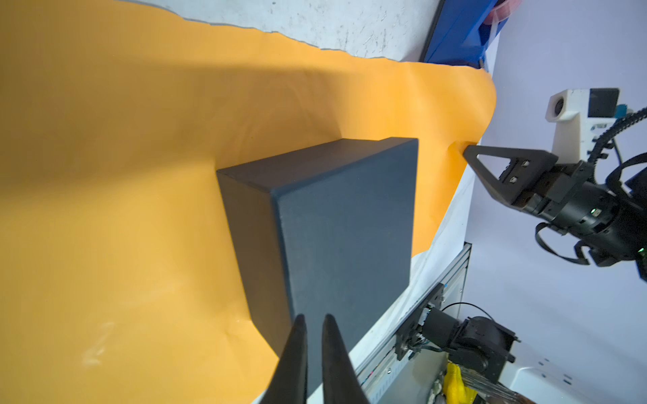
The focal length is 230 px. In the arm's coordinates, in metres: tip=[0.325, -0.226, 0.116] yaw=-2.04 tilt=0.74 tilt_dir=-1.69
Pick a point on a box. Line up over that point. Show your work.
Box: at (343, 224)
Where the gripper would land: (273, 291)
Error right in the image ≈ 0.041 m
Error up in the image ≈ 0.028 m
Image right, in the arm's axes = (cos(yaw), sin(yaw)) = (cos(-2.04), sin(-2.04)) = (-0.452, -0.892)
Image up, in the arm's axes = (-sin(yaw), cos(yaw)) = (0.892, -0.452)
Move = error right × image right + error up × image up = 0.041 × (-0.452, -0.892) + 0.028 × (0.892, -0.452) = (0.006, -0.049) m
Goal = tip + move = (0.325, -0.226) + (0.006, -0.049) = (0.331, -0.275) m
Length of the move = √(0.006² + (-0.049)²) = 0.049 m
Lined up before moving (within 0.02 m)? 0.049 ≥ 0.02, so no
